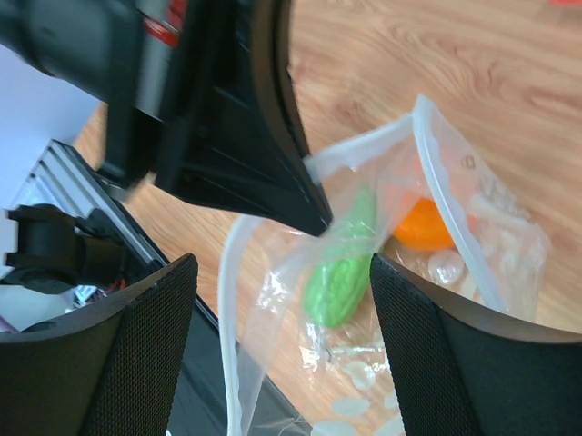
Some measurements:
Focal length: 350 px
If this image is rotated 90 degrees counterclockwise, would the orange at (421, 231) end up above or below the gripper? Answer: Above.
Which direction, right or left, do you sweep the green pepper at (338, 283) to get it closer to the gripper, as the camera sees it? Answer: Left.
